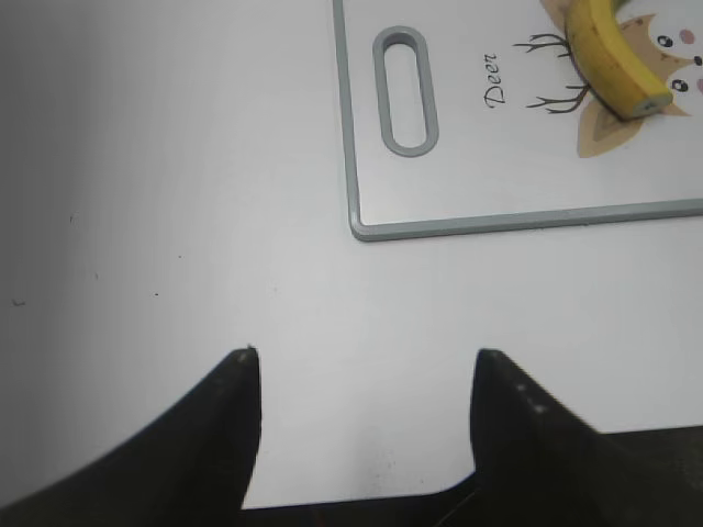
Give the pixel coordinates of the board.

461,186

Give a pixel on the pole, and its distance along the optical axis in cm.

Not in frame.

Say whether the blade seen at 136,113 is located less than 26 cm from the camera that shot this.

Can't see any blade.

